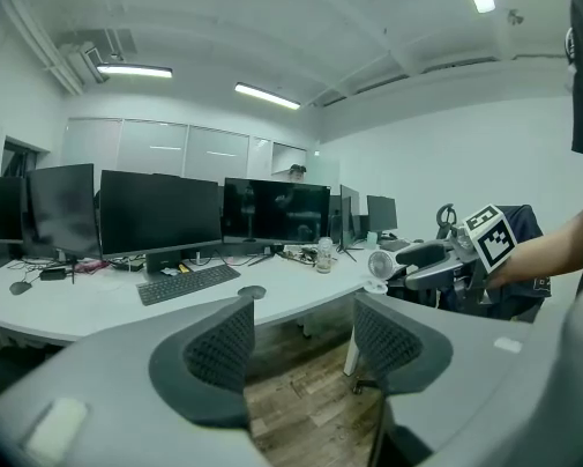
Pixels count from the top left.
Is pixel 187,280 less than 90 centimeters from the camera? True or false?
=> true
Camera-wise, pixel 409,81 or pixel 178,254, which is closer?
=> pixel 178,254
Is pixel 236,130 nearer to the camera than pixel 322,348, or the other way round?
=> pixel 322,348
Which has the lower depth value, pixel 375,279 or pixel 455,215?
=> pixel 375,279
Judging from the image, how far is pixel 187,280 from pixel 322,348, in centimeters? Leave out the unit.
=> 115.4
